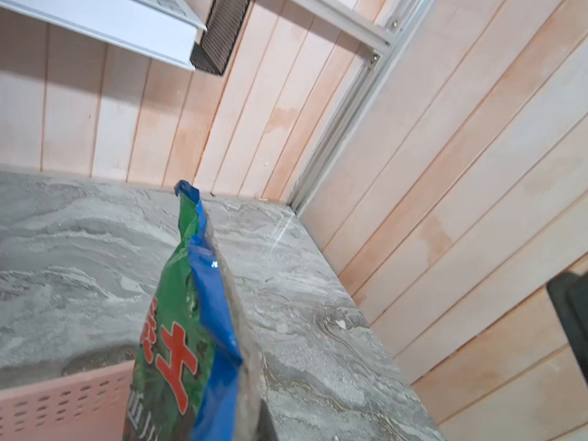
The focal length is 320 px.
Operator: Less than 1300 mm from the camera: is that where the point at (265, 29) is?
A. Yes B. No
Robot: A.
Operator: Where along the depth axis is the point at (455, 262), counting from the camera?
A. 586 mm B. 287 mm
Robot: A.
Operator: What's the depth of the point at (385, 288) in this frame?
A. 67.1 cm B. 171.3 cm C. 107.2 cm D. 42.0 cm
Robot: A.
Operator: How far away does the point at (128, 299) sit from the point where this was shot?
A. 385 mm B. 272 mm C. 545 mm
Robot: A.
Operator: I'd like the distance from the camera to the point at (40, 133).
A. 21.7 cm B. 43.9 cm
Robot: B.
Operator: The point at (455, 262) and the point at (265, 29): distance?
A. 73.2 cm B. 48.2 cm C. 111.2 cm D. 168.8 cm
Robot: B.
